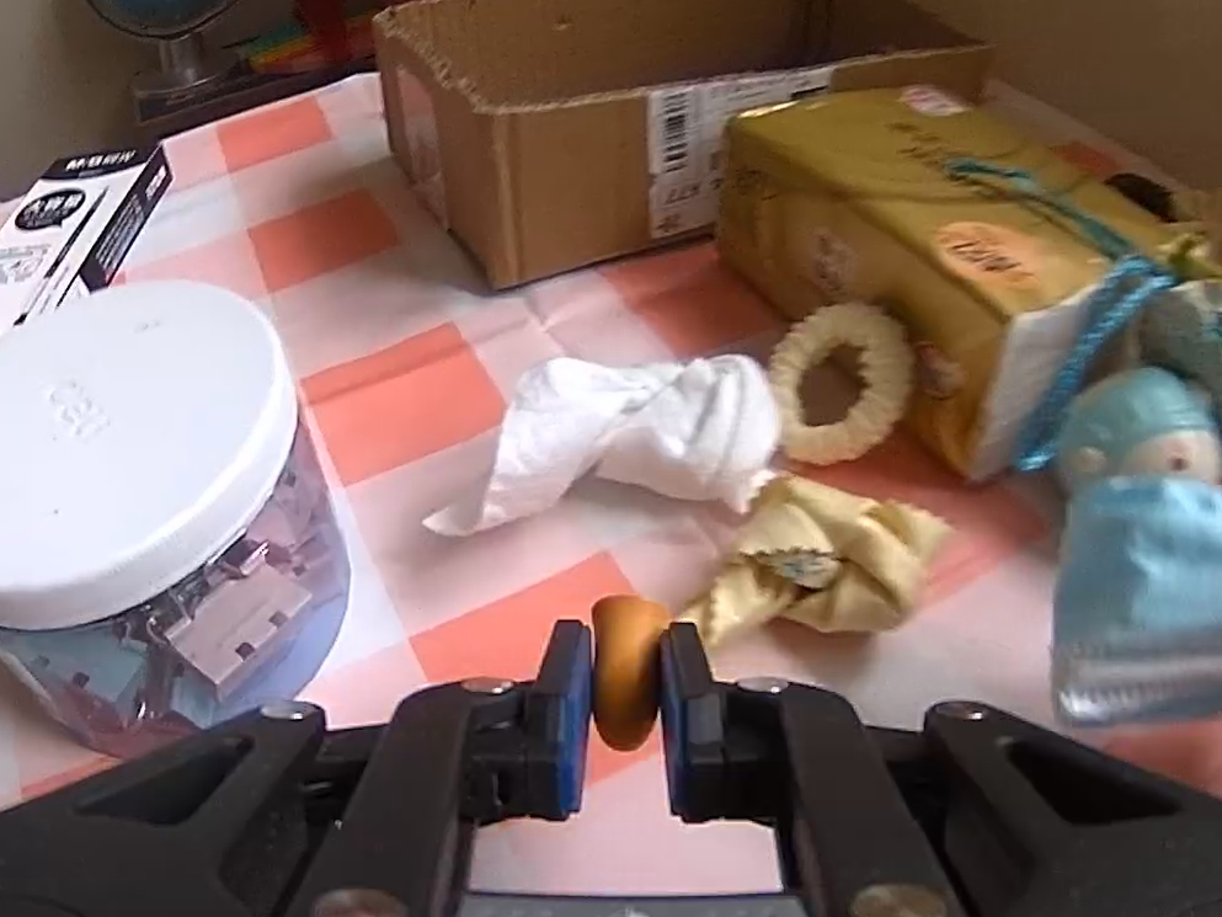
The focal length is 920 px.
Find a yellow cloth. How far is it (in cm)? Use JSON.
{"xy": [820, 556], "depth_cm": 20.1}
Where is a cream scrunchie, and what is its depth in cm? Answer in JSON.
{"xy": [860, 329], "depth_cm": 24.6}
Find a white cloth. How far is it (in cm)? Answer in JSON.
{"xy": [697, 428], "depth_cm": 23.0}
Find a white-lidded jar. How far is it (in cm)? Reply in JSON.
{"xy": [116, 495], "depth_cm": 16.0}
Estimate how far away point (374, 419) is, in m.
0.28
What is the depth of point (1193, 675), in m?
0.14
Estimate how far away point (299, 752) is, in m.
0.09
